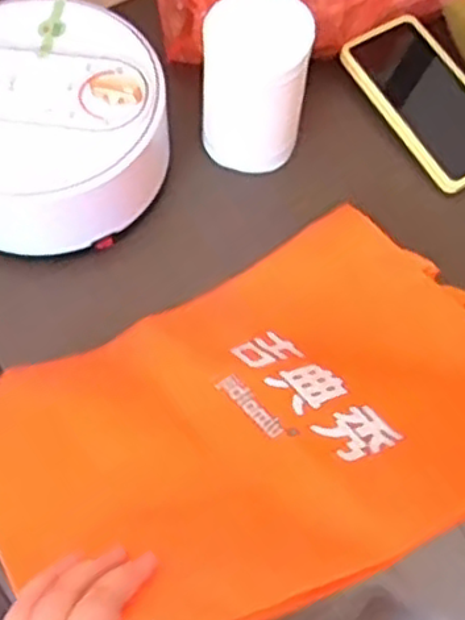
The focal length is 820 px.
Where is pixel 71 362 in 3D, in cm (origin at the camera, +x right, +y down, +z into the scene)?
(-11.6, 3.8, 58.6)

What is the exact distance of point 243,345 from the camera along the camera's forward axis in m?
0.589

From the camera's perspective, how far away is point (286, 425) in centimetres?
51.7

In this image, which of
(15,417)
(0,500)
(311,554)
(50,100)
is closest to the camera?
(311,554)

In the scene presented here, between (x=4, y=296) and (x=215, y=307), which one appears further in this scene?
(x=4, y=296)

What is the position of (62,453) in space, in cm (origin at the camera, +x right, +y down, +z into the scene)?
(-10.9, 9.2, 51.8)

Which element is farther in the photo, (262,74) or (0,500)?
(262,74)

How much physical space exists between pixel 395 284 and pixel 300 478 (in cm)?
19.5

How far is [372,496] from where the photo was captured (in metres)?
0.464

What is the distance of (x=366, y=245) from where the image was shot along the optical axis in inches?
25.13

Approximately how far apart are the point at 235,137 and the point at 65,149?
15.1 cm

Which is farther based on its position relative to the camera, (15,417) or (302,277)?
(302,277)

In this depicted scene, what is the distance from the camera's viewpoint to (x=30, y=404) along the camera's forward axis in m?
0.547

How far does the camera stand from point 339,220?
64.9cm

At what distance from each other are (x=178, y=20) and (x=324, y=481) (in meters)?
0.446

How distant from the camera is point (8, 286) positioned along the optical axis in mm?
677

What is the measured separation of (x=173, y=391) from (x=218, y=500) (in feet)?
0.327

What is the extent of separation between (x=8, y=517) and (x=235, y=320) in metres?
0.221

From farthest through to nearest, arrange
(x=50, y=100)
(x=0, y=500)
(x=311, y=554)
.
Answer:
(x=50, y=100)
(x=0, y=500)
(x=311, y=554)

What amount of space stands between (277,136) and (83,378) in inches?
10.20

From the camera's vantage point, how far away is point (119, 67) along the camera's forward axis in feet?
2.046

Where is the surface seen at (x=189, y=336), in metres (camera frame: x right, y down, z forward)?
(-0.032, 0.019, 0.595)

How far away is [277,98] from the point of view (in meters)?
0.650
